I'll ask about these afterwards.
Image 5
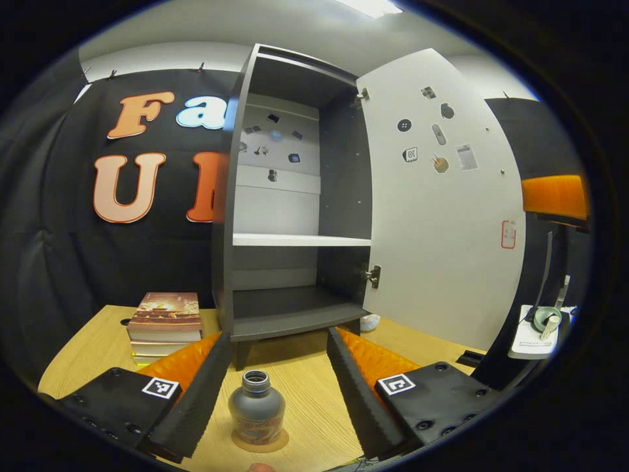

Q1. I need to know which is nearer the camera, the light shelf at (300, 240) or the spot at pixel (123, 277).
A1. light shelf at (300, 240)

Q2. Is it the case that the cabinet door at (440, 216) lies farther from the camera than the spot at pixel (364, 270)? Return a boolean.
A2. false

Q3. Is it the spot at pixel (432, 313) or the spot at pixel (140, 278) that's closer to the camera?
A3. spot at pixel (432, 313)

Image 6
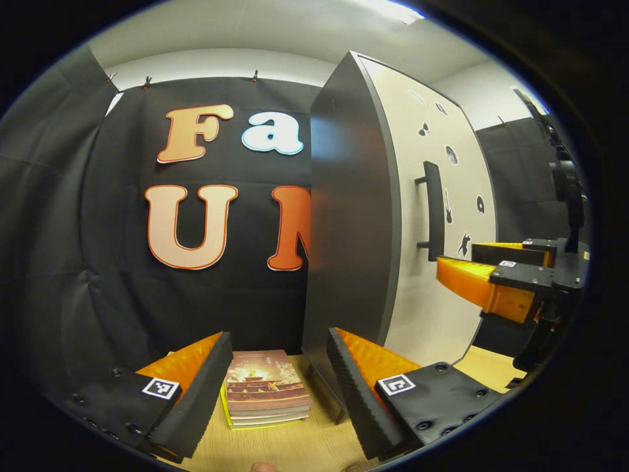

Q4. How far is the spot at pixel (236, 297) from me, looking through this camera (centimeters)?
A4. 60

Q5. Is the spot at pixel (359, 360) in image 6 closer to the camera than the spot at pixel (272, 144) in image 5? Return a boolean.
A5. true

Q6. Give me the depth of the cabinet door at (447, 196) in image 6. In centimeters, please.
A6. 28

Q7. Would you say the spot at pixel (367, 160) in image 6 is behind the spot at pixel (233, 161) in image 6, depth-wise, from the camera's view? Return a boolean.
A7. false

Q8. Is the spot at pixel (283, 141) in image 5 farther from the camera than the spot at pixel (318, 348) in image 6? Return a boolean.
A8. true

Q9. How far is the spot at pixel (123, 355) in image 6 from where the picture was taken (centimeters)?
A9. 41

